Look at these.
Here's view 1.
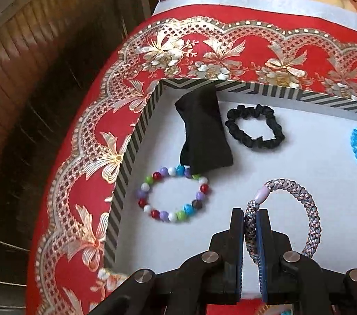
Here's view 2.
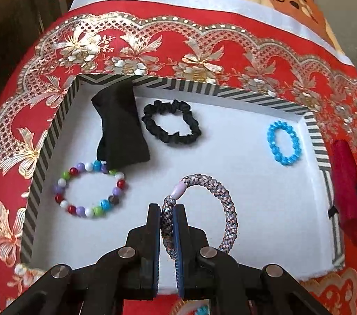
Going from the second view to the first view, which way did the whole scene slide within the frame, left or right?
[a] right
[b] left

a

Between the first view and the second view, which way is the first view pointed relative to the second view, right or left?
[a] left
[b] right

a

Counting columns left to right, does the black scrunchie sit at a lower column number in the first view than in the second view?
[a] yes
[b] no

b

